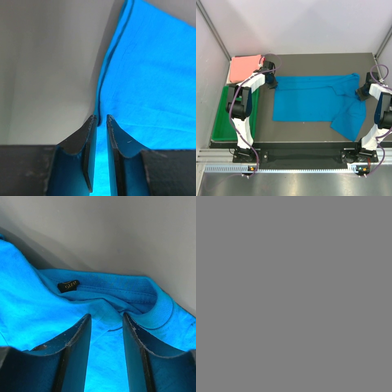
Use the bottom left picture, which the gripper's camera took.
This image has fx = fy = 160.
The estimated depth of pixel <73, 303> from the camera is 13.7cm.
The camera's distance to pixel <160, 226> comes out to 10.3cm.
The direct distance between the size tag at pixel <68, 286> and pixel <27, 220> works out to 6.5cm.
Looking through the camera, pixel <27, 220> is about 13.9cm away.
Looking at pixel <148, 281> and pixel <120, 366>, the camera sits closer to pixel <148, 281>.
